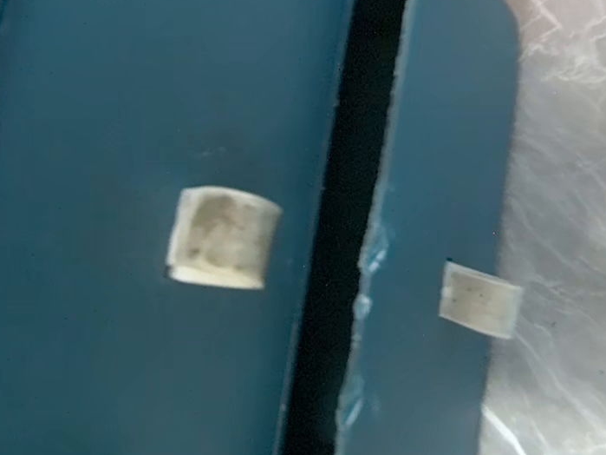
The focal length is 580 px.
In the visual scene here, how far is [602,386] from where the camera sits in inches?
6.37

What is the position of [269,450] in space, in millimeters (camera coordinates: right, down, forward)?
(-5, 43, 130)

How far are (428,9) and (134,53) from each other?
73 millimetres

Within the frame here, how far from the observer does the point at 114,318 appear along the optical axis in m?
0.10

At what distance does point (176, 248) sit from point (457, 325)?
0.291 ft

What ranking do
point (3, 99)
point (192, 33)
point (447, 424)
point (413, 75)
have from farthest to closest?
point (447, 424), point (413, 75), point (192, 33), point (3, 99)

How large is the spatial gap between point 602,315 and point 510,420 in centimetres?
4.2

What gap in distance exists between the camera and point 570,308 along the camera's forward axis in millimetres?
171

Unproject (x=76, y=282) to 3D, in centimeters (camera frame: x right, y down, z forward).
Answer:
(-3.2, 0.7, 9.6)

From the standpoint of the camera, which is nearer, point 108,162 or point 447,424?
point 108,162

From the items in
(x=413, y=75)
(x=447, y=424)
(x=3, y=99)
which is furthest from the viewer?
(x=447, y=424)

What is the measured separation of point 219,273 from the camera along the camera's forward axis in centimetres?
10.0

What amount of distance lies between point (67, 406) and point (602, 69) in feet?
0.56

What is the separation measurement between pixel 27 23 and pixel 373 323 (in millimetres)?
82

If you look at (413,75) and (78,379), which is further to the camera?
(413,75)

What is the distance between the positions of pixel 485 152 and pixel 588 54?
5.2 cm

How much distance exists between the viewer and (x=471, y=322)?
0.14 m

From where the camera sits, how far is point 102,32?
98 mm

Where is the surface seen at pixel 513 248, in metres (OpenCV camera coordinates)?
(0.071, 0.007, 0.186)

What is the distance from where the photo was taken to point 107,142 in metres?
0.10

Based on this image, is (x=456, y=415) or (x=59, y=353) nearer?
(x=59, y=353)

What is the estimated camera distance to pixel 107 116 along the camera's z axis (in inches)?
3.90

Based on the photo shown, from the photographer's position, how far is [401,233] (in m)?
0.14
